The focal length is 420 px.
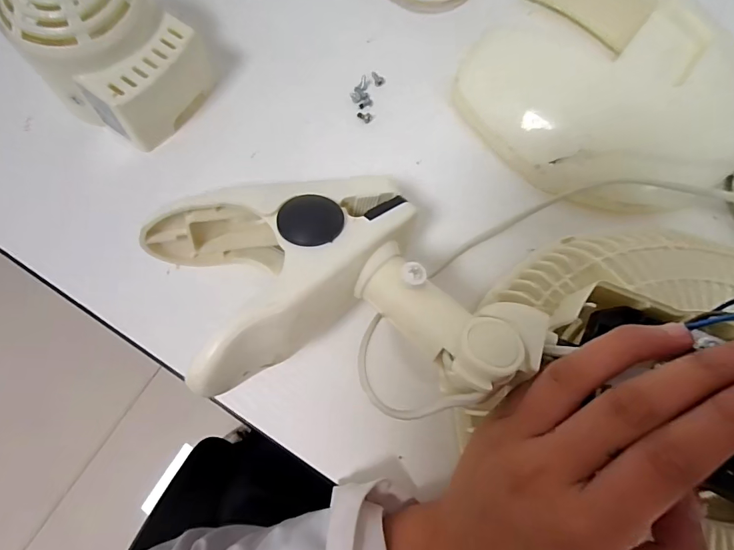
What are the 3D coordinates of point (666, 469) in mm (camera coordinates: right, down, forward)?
(93, 61, 144)

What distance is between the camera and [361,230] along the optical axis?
0.682 feet

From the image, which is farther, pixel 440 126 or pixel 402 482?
pixel 440 126

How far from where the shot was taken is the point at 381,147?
293mm

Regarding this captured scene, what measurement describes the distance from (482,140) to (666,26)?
0.140m

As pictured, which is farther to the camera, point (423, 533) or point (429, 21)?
point (429, 21)

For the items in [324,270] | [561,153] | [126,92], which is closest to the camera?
[324,270]

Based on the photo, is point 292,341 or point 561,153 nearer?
point 292,341

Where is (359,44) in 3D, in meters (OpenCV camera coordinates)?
(-0.006, -0.179, 0.318)

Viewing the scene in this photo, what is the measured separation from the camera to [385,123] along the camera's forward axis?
29.7 cm

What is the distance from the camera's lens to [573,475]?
0.161m

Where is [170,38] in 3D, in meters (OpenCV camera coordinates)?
(-0.120, -0.145, 0.240)

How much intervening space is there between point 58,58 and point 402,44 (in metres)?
0.234

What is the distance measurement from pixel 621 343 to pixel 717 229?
0.212 m

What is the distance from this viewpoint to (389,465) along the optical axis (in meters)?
0.244

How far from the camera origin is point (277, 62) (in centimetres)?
30.2

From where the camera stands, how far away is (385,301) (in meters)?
0.210

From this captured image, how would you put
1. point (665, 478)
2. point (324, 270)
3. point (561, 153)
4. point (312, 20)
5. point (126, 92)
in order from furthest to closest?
point (312, 20) > point (561, 153) > point (126, 92) > point (324, 270) > point (665, 478)

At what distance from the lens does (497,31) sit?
0.318 meters

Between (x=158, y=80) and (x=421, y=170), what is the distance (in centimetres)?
17.7

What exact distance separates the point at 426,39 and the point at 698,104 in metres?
0.182

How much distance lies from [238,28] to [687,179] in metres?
0.324

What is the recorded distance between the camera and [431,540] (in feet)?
0.673
